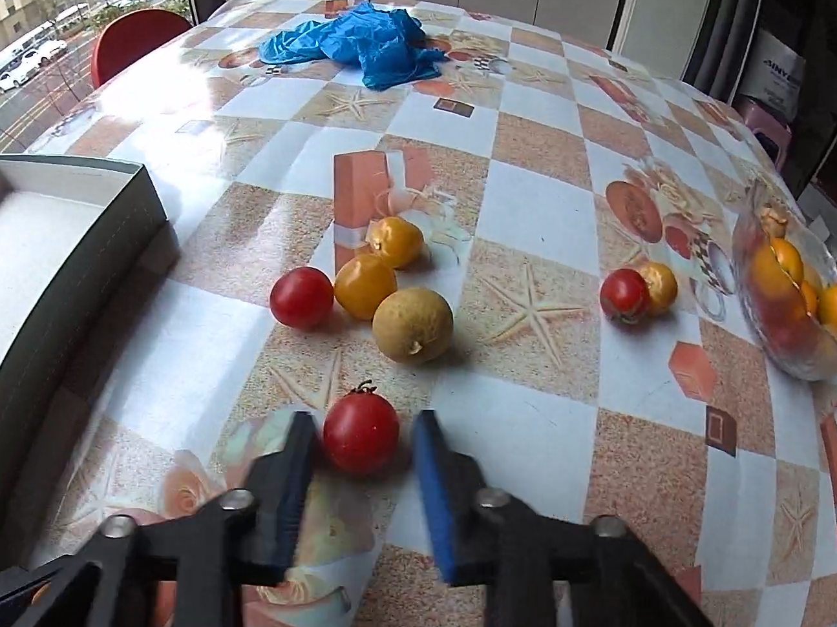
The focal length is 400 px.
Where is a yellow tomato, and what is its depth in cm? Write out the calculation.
Pixel: (366, 281)
Edge pixels: (343, 308), (383, 261)
Apparent size = √((383 - 343)² + (308 - 261)²) = 62 px
Actual size ≈ 2.2 cm
Distance from the camera = focal length × actual size / apparent size = 400 × 2.2 / 62 = 14.2 cm
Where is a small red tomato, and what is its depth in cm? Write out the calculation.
Pixel: (301, 296)
Edge pixels: (279, 321), (325, 275)
Apparent size = √((325 - 279)² + (321 - 275)²) = 65 px
Actual size ≈ 2.3 cm
Distance from the camera = focal length × actual size / apparent size = 400 × 2.3 / 65 = 14.2 cm
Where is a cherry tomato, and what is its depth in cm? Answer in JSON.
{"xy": [624, 290], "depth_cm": 13.5}
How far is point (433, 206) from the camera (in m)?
0.183
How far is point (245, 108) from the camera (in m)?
0.241
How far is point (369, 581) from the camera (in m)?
0.104
